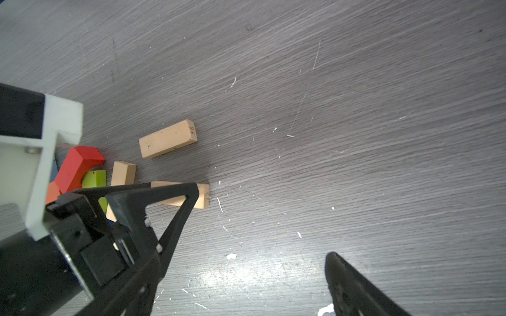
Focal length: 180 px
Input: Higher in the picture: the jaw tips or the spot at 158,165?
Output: the spot at 158,165
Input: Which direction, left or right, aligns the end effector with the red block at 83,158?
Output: left
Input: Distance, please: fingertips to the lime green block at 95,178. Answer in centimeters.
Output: approximately 25.6 cm
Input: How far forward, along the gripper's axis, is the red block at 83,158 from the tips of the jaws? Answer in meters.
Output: approximately 0.150 m
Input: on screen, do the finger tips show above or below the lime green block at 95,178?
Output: below
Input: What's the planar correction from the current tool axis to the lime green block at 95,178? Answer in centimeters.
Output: left: 20.3 cm and down: 4.6 cm
